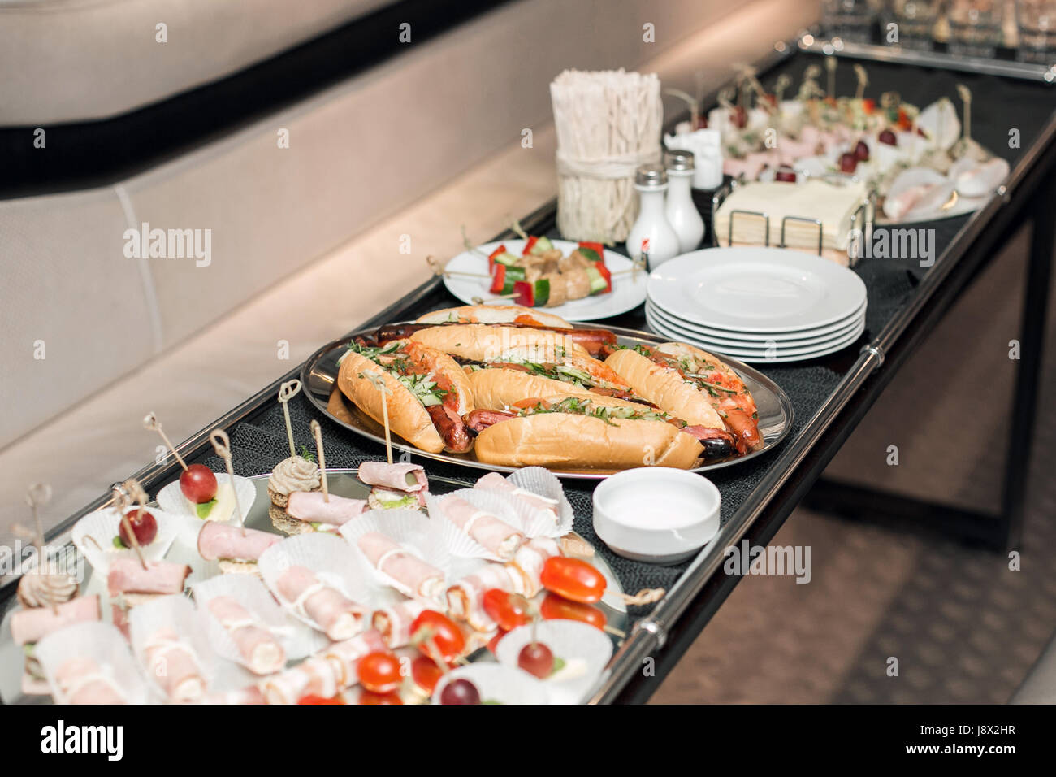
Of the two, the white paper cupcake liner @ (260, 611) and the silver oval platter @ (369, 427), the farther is the silver oval platter.
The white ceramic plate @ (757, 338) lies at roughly five feet from the camera.
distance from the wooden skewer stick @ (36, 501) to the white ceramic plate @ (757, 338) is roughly two feet
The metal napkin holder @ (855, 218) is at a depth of five feet.
